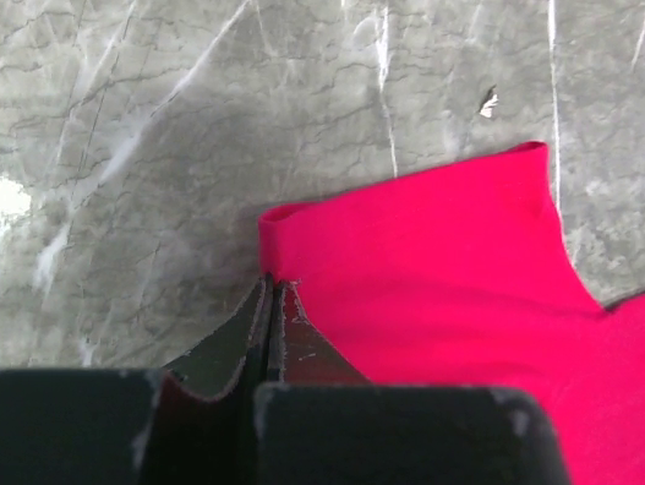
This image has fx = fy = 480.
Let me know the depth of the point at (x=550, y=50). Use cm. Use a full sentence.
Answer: The distance from the camera to the point at (x=550, y=50) is 23.5 centimeters.
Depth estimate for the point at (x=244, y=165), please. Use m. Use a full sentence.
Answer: The point at (x=244, y=165) appears at a camera distance of 0.170 meters.
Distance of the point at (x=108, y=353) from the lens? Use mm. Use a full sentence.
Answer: The camera sees the point at (x=108, y=353) at a depth of 156 millimeters.
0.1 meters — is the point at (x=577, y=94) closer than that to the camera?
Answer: no
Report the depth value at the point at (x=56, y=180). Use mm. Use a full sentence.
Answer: The point at (x=56, y=180) is at a depth of 143 millimeters.
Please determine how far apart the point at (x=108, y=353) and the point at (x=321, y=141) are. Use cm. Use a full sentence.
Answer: The vector from the point at (x=108, y=353) to the point at (x=321, y=141) has a length of 10.7 centimeters.
